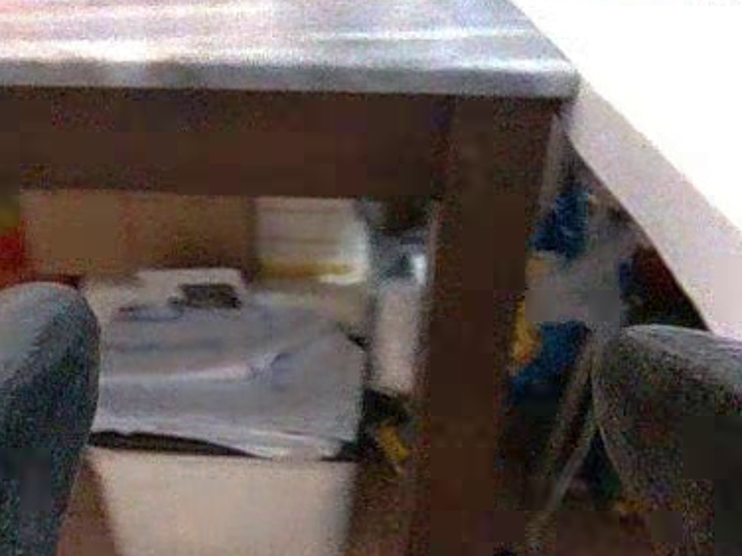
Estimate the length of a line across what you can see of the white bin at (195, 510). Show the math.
Real span ~ 30.4 cm
Edges: (100, 505), (350, 519)
Apparent span = sqrt((350 - 100)**2 + (519 - 505)**2) = 250 px
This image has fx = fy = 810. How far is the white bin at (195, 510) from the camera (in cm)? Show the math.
Distance = focal length * real span / apparent span = 810 * 30.4 / 250 = 98.5 cm
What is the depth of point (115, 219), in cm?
102.9
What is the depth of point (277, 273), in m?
1.092
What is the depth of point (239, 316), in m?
1.022
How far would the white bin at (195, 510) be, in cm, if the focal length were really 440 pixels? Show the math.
Distance = focal length * real span / apparent span = 440 * 30.4 / 250 = 53.5 cm
